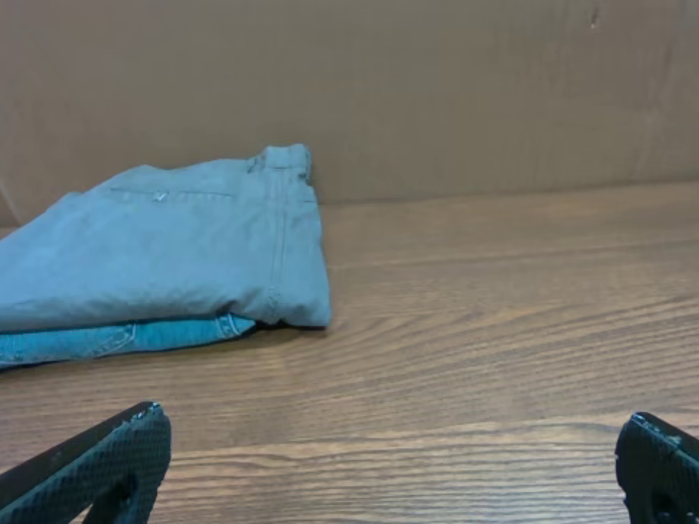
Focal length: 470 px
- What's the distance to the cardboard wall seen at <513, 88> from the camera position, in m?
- 0.538 metres
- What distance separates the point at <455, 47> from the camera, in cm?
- 51.5 centimetres
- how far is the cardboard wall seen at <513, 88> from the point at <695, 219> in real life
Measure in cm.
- 25.8 centimetres
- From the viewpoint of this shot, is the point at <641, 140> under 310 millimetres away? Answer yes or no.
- No
